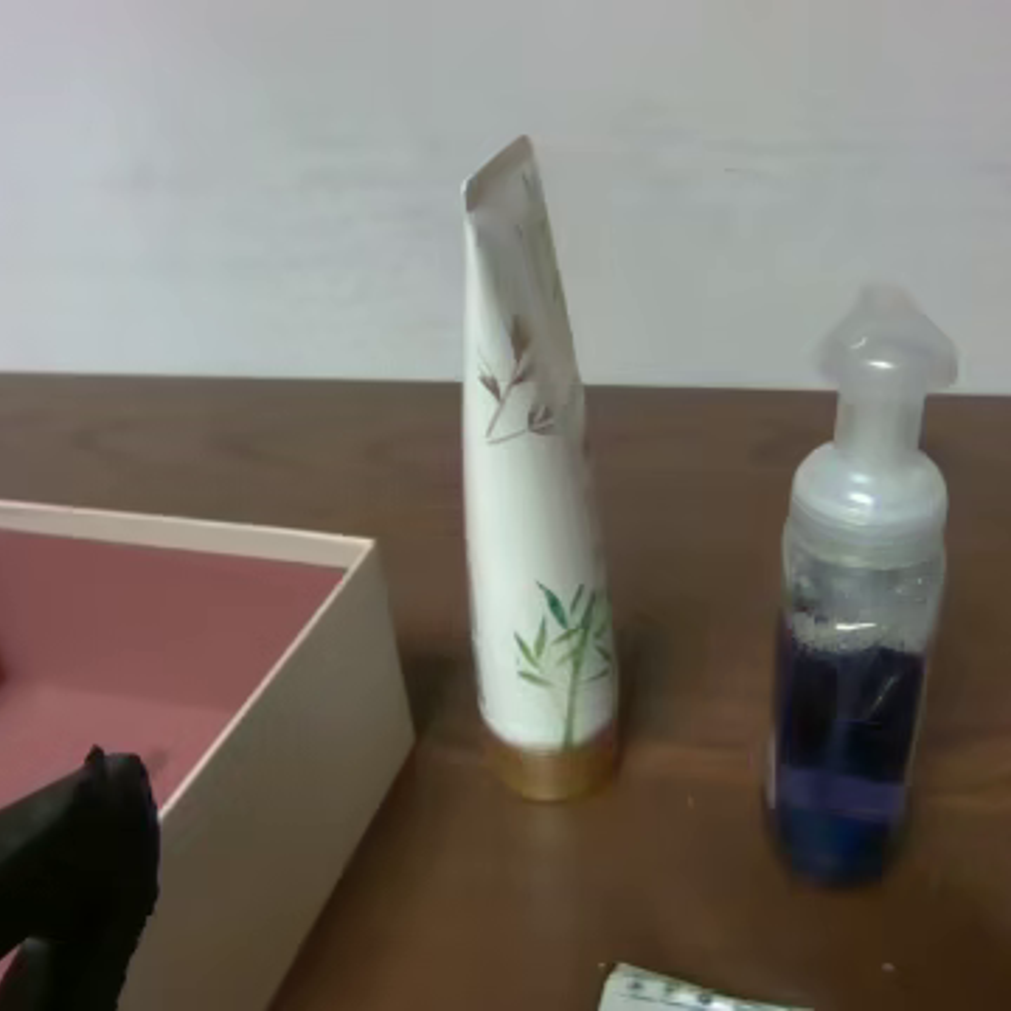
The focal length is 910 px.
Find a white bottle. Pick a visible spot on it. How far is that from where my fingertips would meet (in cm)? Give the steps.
Where the fingertips would meet: at (602, 836), depth ≈ 9.5 cm
White bottle: at (871, 495), depth ≈ 23.0 cm
Forward = object depth − fingertip depth = 23.0 − 9.5 = 13.5 cm
Right of the fingertips ≈ 6.8 cm
Down from the fingertips ≈ -3.6 cm
Distance = √(forward² + right² + down²) = √(13.5² + 6.8² + (-3.6)²) = 15.5 cm
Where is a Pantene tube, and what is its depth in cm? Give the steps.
Location: (540, 613)
Edge pixels: (463, 477), (586, 463)
Size in pixels = √((586 − 463)² + (477 − 463)²) = 124 px
Physical size ≈ 3.5 cm
Distance = focal length × physical size ÷ size in pixels = 910 × 3.5 ÷ 124 = 25.7 cm
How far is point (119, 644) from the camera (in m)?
0.348
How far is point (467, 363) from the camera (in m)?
0.236
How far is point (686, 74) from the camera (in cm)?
51.2
